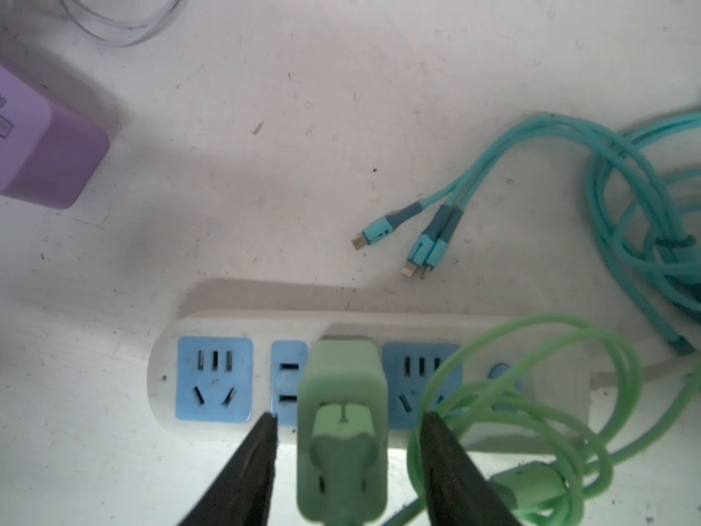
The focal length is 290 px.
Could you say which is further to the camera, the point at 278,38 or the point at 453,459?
the point at 278,38

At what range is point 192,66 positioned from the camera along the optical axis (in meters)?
0.164

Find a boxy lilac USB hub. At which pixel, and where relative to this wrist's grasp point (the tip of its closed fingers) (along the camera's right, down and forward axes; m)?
(23,150), offset (-0.149, -0.097, 0.039)

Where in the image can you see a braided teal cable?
[523,132]

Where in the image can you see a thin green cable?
(629,375)

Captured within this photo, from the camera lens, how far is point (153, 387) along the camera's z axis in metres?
0.132

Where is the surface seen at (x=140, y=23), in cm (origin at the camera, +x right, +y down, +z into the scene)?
(-11.8, -12.7, 16.5)

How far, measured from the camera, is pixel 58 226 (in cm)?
16.4

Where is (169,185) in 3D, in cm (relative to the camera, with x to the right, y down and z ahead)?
(-10.0, -4.0, 16.3)

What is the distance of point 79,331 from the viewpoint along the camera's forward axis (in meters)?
0.162

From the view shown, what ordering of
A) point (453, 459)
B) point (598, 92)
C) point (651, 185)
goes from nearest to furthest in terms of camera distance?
point (453, 459), point (651, 185), point (598, 92)

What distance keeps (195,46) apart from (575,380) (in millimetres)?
247

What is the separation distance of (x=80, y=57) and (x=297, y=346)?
7.81 inches

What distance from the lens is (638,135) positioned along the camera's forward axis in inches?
5.76

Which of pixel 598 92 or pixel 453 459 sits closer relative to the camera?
pixel 453 459

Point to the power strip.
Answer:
[250,321]

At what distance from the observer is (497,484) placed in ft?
0.344

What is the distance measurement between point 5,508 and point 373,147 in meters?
0.269

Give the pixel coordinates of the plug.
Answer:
(341, 378)

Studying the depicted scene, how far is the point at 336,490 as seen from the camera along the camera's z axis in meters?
0.072

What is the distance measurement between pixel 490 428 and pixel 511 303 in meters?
0.060

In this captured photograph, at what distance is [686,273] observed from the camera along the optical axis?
0.136 m
